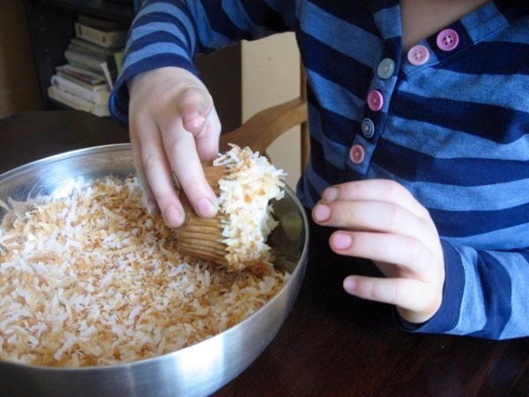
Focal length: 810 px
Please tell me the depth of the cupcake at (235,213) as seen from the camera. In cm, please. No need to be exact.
Approx. 47cm.
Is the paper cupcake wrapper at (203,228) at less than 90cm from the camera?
Yes.
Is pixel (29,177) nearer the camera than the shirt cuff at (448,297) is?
No.
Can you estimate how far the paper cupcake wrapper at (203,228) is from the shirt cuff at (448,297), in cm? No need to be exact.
Approx. 15cm.
